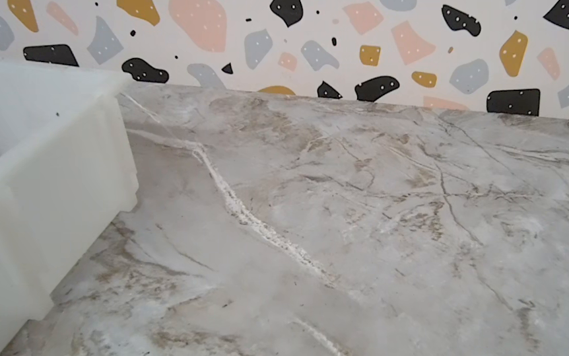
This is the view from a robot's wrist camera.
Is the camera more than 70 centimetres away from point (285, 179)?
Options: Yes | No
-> No
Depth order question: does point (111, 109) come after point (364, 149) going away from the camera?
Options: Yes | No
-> No
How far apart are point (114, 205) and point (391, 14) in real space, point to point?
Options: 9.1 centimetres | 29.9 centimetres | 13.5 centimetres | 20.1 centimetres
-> 29.9 centimetres
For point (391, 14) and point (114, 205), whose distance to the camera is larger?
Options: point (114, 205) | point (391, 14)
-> point (391, 14)
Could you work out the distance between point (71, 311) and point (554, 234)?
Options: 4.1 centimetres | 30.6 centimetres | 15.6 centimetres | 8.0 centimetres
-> 30.6 centimetres
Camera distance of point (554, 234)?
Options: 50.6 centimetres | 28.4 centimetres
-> 28.4 centimetres
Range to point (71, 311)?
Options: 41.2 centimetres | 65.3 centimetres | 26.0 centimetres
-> 26.0 centimetres
